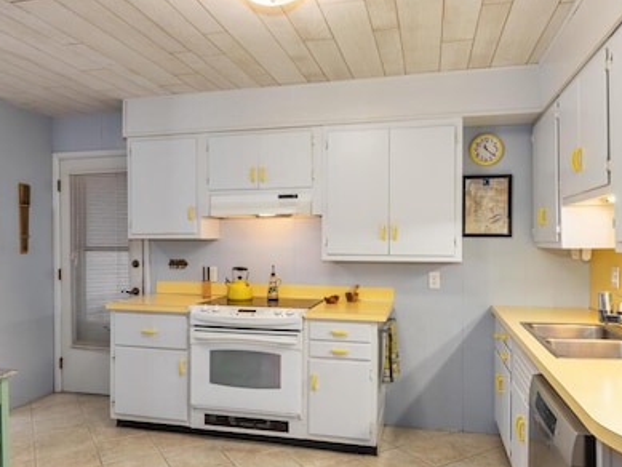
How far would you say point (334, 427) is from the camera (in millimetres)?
3058

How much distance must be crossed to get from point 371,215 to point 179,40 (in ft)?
5.33

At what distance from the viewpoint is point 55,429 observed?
3.48m

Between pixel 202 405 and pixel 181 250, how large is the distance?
133 centimetres

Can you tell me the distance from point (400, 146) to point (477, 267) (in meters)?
1.04

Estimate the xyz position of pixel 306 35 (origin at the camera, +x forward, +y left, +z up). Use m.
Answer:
(2.60, 0.03, 1.06)

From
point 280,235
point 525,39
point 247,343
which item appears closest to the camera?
point 525,39

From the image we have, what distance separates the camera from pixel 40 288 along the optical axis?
4183 millimetres

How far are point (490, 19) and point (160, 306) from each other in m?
2.73

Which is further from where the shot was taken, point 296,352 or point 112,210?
point 112,210

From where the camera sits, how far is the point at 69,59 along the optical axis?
9.63 ft

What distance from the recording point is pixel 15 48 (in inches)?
109

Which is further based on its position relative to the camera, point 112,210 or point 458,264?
point 112,210

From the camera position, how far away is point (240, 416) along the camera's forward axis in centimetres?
326

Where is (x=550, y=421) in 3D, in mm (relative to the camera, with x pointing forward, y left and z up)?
(1645, -812, -637)

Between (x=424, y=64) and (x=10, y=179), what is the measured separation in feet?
10.9

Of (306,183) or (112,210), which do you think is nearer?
(306,183)

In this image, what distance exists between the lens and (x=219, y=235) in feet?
13.0

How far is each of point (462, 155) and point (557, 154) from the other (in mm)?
764

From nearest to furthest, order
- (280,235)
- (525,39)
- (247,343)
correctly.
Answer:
1. (525,39)
2. (247,343)
3. (280,235)

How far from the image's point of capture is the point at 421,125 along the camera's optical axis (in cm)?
327

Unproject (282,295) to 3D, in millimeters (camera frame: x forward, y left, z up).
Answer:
(3789, 227, -482)

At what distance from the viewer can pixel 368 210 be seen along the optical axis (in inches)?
132
